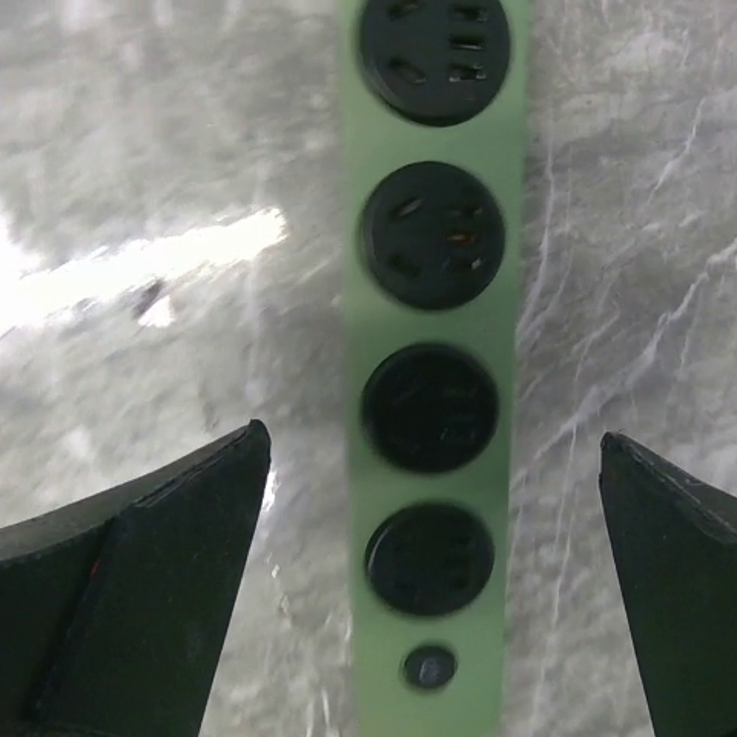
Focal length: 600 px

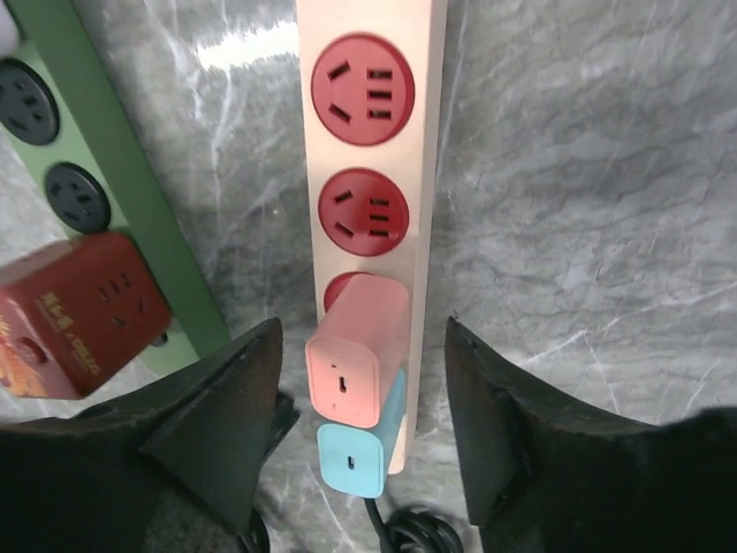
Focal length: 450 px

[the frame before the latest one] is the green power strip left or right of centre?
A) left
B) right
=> B) right
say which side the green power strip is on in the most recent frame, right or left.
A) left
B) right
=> A) left
